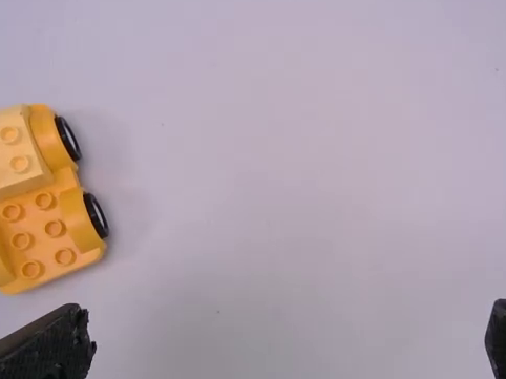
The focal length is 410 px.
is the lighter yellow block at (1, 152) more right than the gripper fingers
No

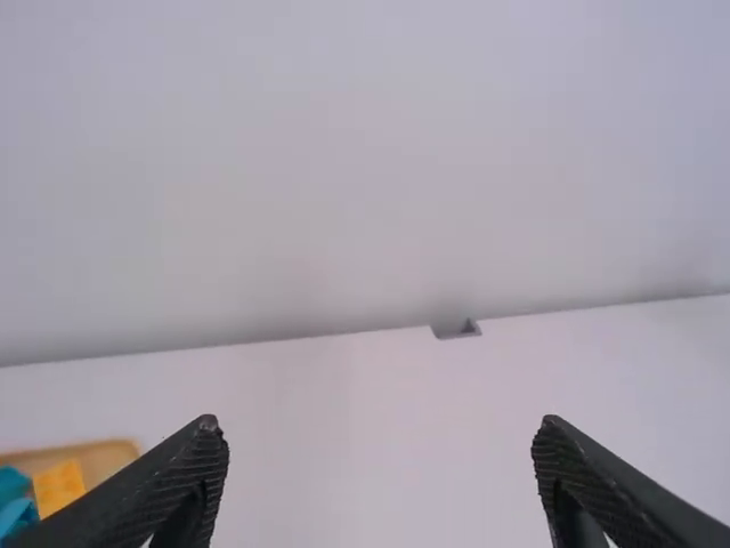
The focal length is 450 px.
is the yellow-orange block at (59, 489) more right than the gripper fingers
No

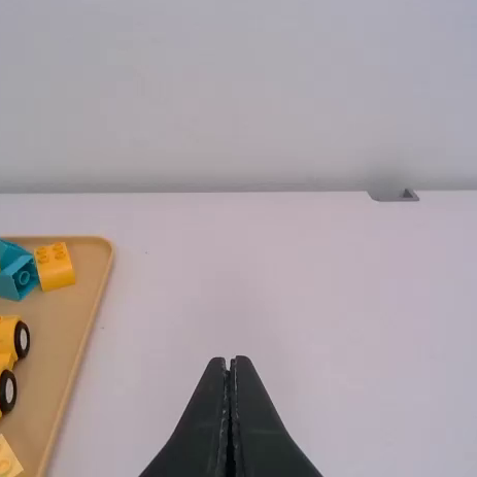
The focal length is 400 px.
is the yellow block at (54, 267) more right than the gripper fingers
No

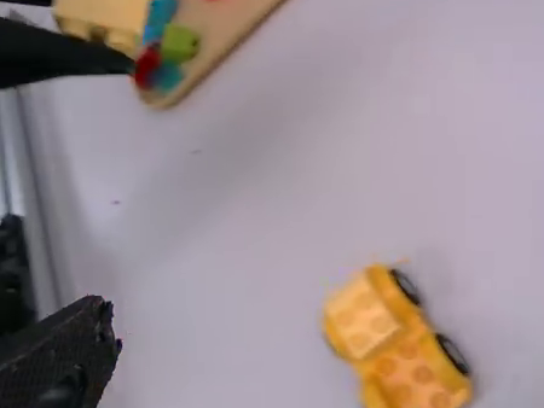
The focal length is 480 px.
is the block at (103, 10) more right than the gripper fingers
No

